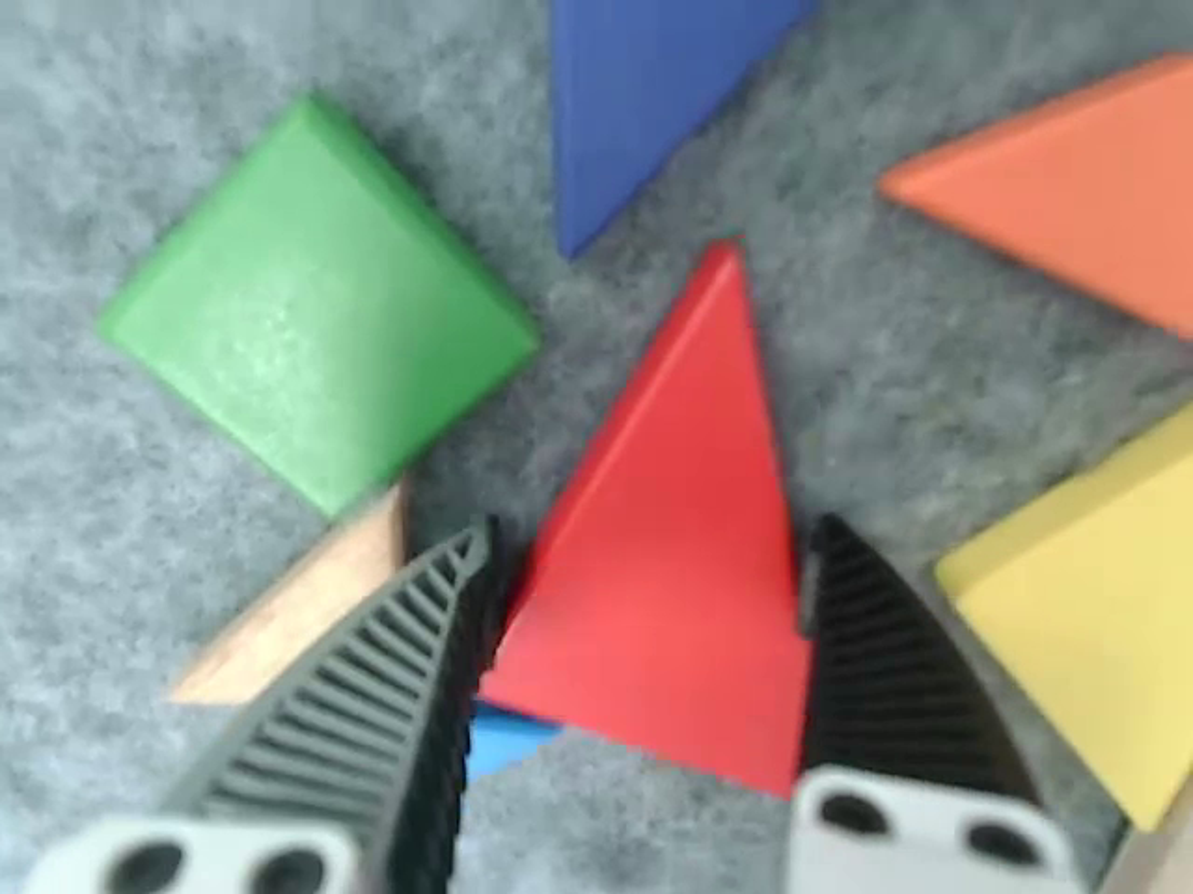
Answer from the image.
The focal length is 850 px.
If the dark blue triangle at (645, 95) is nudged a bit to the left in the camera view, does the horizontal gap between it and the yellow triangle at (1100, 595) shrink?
no
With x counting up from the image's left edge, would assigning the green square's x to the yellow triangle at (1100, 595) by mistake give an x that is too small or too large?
too small
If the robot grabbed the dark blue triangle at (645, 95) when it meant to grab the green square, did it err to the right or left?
right
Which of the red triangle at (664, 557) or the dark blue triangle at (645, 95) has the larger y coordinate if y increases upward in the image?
the dark blue triangle
